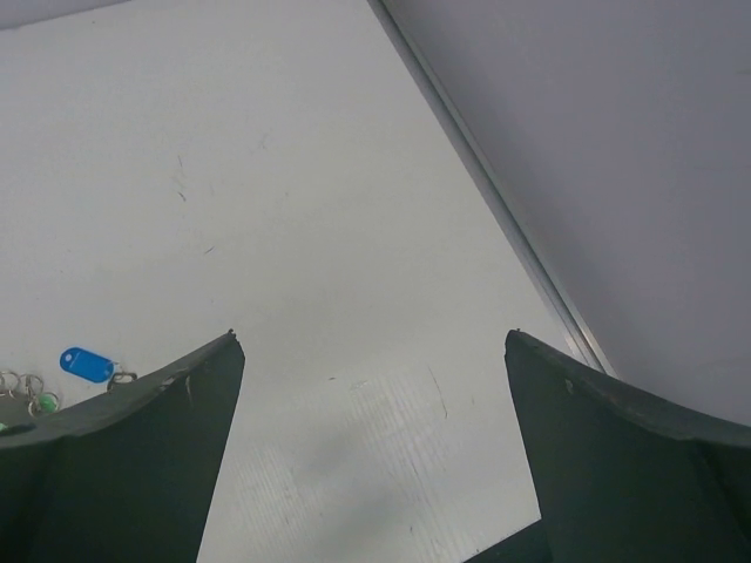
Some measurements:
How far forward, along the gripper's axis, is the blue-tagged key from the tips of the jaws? Still 4.7 inches.
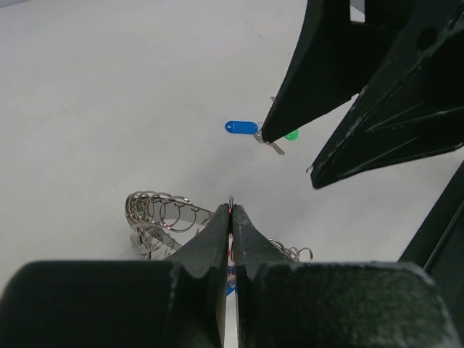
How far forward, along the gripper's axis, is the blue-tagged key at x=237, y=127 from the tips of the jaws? Still 9.5 inches.
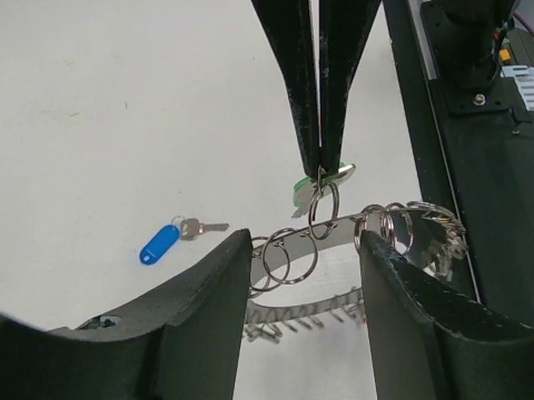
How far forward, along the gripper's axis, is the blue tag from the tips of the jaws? Still 6.4 inches.
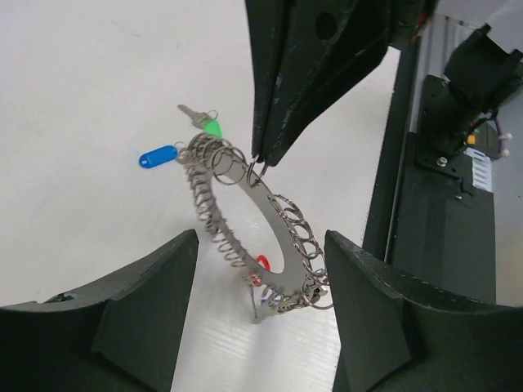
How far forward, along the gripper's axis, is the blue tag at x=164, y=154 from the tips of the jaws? Still 8.5 inches.
